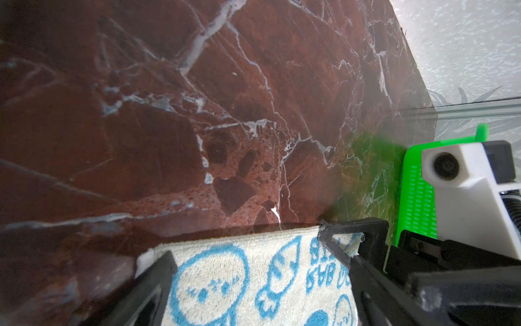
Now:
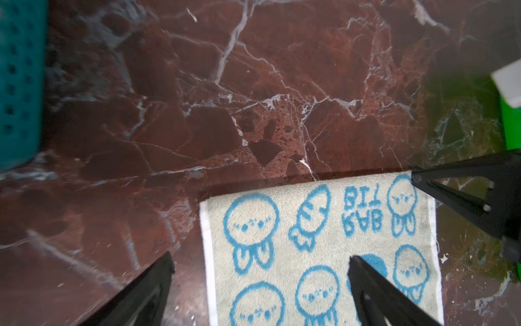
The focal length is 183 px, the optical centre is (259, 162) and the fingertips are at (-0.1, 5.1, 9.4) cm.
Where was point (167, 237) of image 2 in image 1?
out of view
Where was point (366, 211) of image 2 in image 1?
[326, 265]
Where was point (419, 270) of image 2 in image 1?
[347, 319]
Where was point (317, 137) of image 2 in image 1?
[293, 182]
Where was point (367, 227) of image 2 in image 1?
[322, 282]
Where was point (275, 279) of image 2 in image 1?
out of view
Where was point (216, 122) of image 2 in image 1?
[169, 138]
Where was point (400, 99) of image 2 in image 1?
[358, 154]
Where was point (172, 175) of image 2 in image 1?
[44, 233]
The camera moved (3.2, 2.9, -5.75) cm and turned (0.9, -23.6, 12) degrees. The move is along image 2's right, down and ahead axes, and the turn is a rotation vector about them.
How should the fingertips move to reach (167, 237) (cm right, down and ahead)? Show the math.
Same point in image 1: out of view, so can't triangulate
Depth by eye ≈ 15.0 cm
Right of the camera ≈ -7.6 cm
Down from the camera ≈ 5.8 cm
Offset = (right, down, depth) − fingertips = (-7.6, 5.8, 15.0) − (-0.1, 5.1, 9.4) = (-7.5, 0.7, 5.6) cm
If I closed now, would that point be between the fingertips? no
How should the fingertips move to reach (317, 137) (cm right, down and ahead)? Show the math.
Same point in image 1: (293, 182)
Lens distortion: small
Corrected for the turn = (293, 182) rotated by (-0.9, 23.6, -12) degrees = (387, 171)
Parallax in x = 387 − 317 = 70 px
Pixels from centre = 387 − 259 = 128 px
Depth = (focal length × move right − pixels from centre × move ahead) / parallax = (183 × 3.2 − 128 × (-5.75)) / 70 = (585.6 − (-736)) / 70 = 1321.6 / 70 = 18.9 cm
Right of the camera ≈ 6.0 cm
Down from the camera ≈ -2.4 cm
Offset = (right, down, depth) − fingertips = (6.0, -2.4, 18.9) − (-0.1, 5.1, 9.4) = (6.1, -7.5, 9.5) cm
If I closed now, would that point be between the fingertips? no
